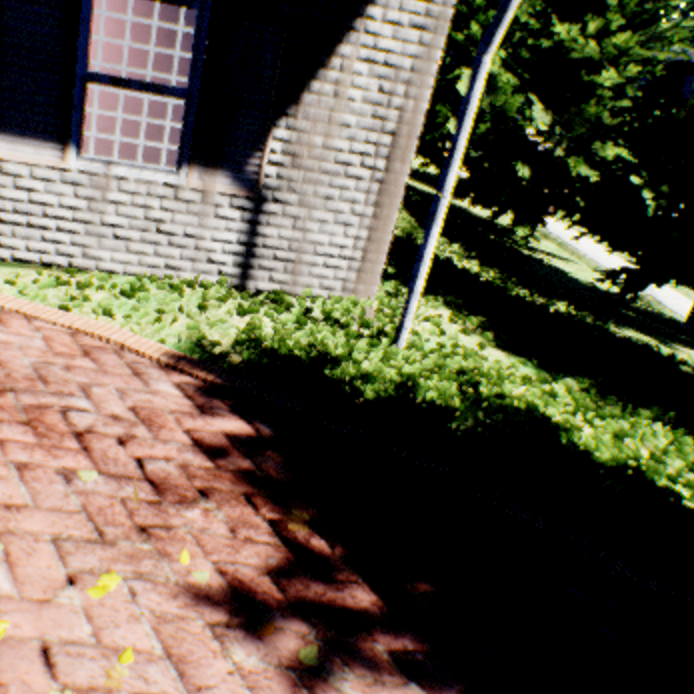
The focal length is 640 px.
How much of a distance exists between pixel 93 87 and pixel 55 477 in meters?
7.11

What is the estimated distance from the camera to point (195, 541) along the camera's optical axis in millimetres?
3178

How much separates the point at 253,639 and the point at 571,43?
13.5 m

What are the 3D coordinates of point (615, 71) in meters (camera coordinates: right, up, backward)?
(5.66, 5.95, -13.65)

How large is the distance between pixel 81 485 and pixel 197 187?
3.19m

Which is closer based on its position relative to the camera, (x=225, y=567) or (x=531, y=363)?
(x=225, y=567)

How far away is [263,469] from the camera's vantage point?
3.78 metres

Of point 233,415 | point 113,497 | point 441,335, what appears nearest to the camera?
point 113,497

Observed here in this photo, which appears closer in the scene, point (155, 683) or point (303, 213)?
point (155, 683)

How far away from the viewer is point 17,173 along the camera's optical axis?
522 cm

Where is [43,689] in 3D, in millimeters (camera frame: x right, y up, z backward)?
(-1112, -1222, -2388)

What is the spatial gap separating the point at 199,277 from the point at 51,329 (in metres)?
1.71

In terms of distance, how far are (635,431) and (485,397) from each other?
4.91 feet

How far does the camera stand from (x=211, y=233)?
591 cm

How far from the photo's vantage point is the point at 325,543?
338 cm

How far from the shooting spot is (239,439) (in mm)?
3985

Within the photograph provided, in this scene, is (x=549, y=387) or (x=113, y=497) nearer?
(x=113, y=497)

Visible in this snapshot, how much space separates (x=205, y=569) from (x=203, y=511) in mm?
380

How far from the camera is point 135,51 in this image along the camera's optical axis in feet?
27.5

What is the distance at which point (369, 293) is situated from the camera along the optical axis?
662 centimetres

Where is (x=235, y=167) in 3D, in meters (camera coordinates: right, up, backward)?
(-1.04, 1.66, -5.63)

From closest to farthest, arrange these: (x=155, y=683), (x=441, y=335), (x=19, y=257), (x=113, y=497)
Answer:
(x=155, y=683), (x=113, y=497), (x=19, y=257), (x=441, y=335)

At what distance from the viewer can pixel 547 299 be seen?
32.0 ft
